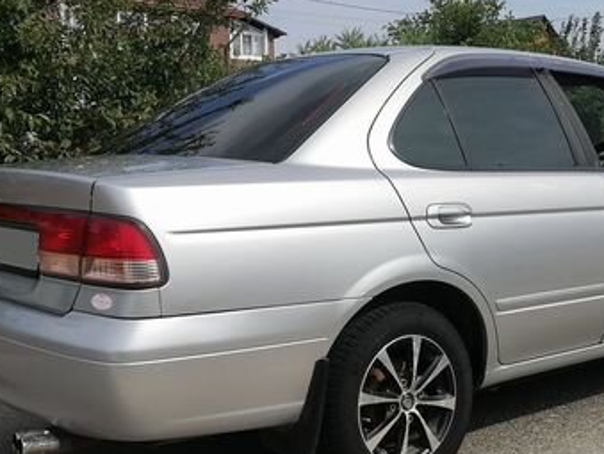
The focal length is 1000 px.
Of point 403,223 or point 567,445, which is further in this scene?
point 567,445

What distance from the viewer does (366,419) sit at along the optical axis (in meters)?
3.61

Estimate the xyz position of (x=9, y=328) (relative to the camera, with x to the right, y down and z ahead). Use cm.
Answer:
(-98, 34, 348)

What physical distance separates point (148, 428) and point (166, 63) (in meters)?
5.57

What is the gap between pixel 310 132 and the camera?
3718mm

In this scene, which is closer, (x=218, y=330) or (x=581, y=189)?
(x=218, y=330)

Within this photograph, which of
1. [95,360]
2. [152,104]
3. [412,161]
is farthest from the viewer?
[152,104]

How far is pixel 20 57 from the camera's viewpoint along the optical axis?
746 cm

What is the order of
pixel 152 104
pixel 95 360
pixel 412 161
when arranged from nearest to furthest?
pixel 95 360, pixel 412 161, pixel 152 104

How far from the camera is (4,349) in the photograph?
3.50 meters

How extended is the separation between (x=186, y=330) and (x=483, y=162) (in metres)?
1.52

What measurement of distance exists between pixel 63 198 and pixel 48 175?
0.15 meters

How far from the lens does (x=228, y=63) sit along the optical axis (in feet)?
30.5

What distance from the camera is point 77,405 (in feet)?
10.6

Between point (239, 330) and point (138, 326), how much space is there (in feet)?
1.06

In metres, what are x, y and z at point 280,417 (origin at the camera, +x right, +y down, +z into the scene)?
(-0.07, 0.64, 3.39)

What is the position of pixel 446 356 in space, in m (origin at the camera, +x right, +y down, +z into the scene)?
(0.55, 0.49, 3.76)

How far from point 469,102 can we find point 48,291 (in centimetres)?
185

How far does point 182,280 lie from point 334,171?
2.41 feet

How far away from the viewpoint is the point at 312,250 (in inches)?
133

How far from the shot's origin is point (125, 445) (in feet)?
14.1

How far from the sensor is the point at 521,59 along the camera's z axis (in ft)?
14.6

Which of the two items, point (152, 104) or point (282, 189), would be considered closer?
point (282, 189)
